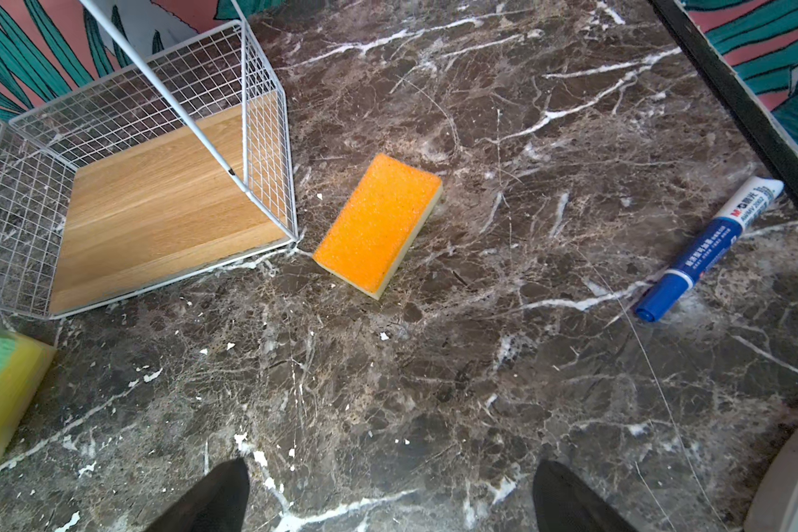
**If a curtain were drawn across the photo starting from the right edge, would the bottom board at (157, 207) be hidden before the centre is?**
no

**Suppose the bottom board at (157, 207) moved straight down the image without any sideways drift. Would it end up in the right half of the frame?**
no

